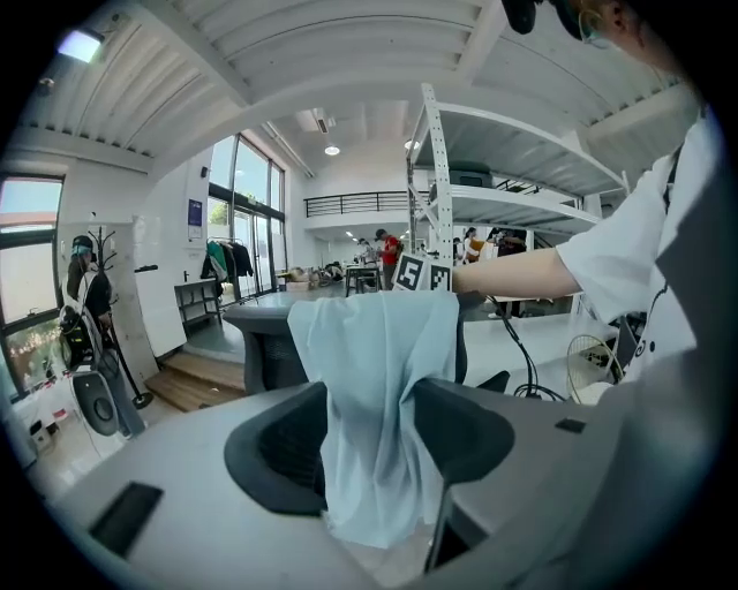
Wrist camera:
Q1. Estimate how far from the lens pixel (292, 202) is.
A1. Close to 214.4 inches.

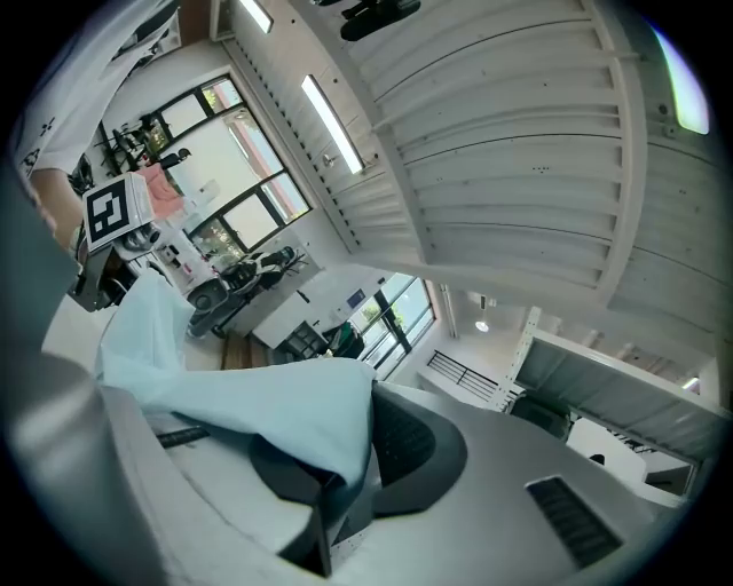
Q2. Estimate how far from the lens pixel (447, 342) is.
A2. Close to 264.5 inches.

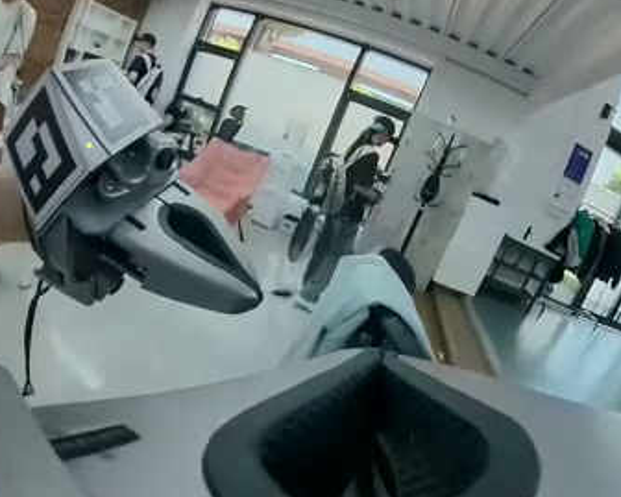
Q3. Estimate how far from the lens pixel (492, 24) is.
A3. Close to 66.1 inches.

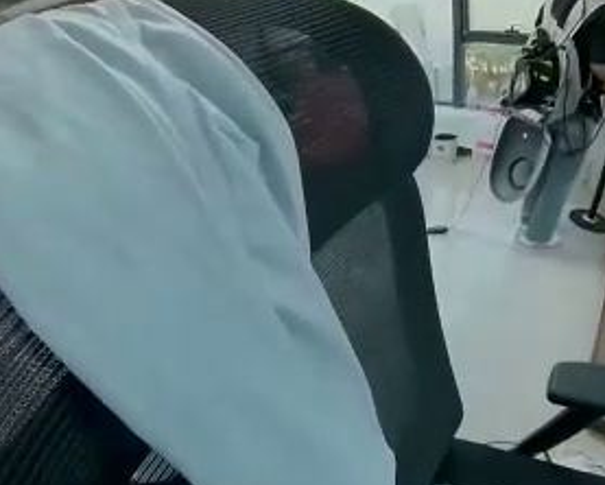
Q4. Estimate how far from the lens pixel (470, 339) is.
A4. Close to 51.4 inches.

